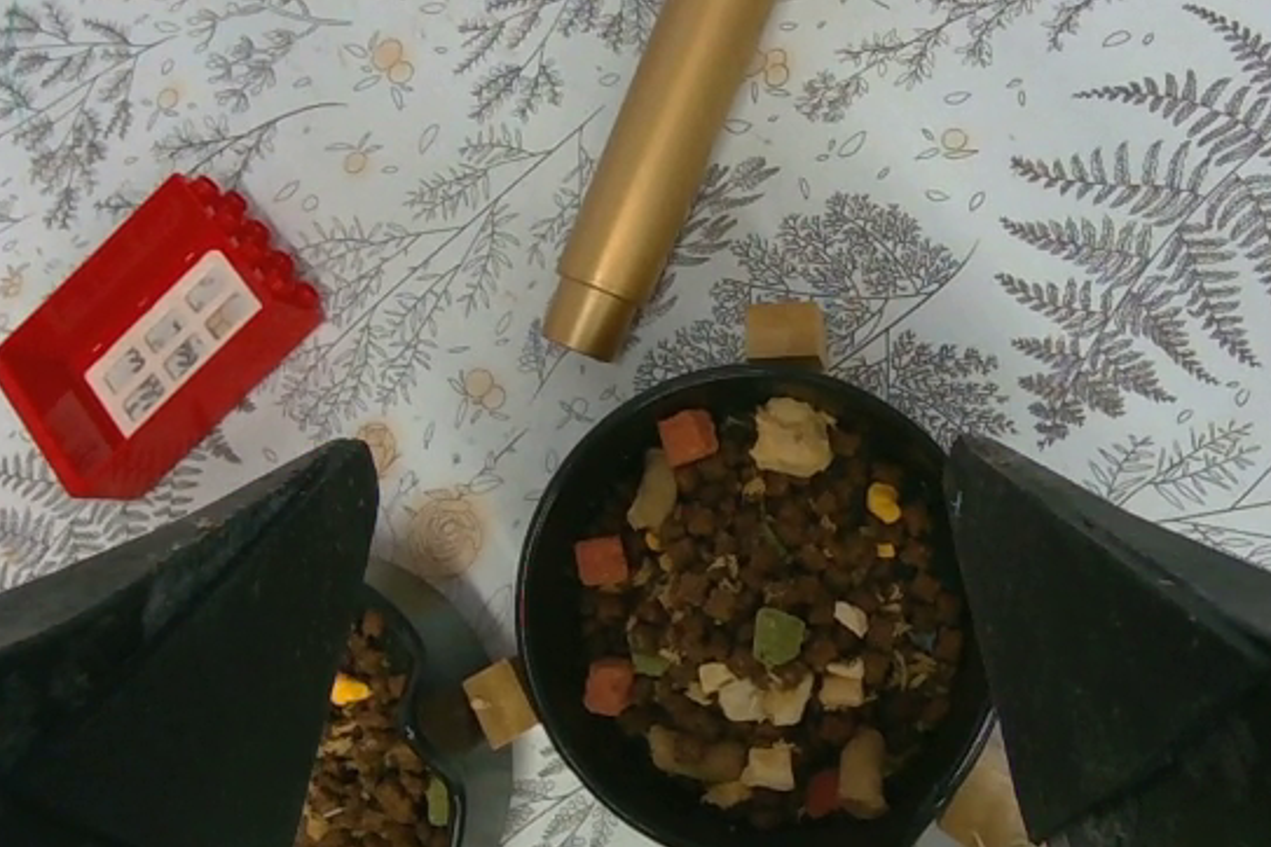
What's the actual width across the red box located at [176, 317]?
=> approximately 7.3 centimeters
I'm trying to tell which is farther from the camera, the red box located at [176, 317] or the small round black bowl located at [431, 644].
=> the red box
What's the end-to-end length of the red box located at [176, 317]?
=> approximately 10.5 centimeters
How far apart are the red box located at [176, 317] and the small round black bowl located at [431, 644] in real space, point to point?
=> approximately 16.2 centimeters
